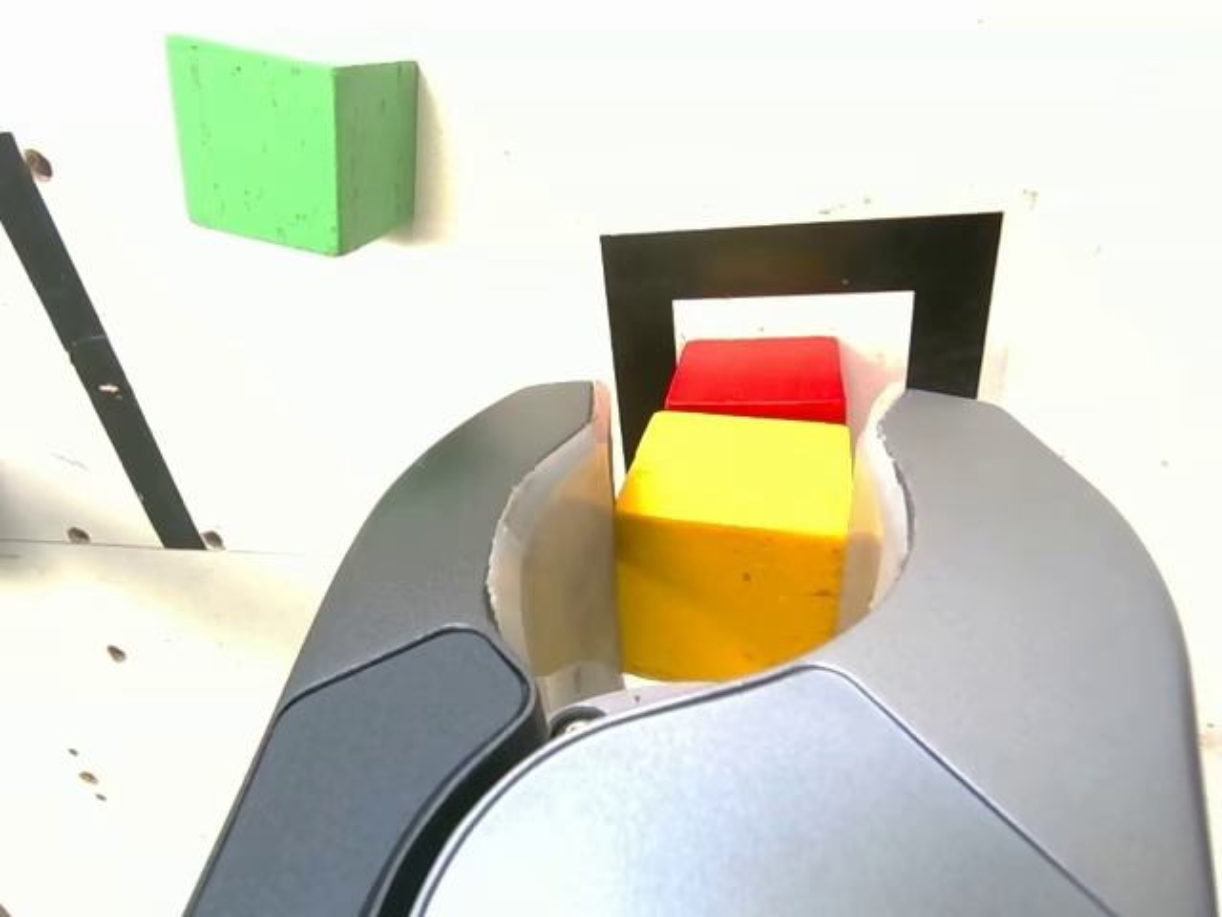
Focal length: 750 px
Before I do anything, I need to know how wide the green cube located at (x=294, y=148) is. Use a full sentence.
The green cube located at (x=294, y=148) is roughly 5.3 centimeters across.
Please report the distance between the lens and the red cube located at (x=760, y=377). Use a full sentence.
The distance from the camera to the red cube located at (x=760, y=377) is 17.8 centimeters.
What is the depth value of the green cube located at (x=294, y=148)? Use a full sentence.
From the lens, the green cube located at (x=294, y=148) is about 15.9 centimeters away.
